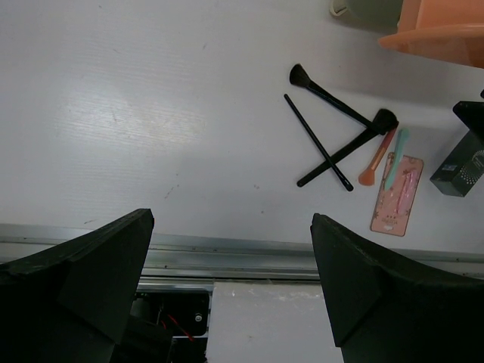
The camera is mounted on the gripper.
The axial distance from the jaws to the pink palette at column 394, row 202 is 214 mm.
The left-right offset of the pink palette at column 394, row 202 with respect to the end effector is 262 mm right.
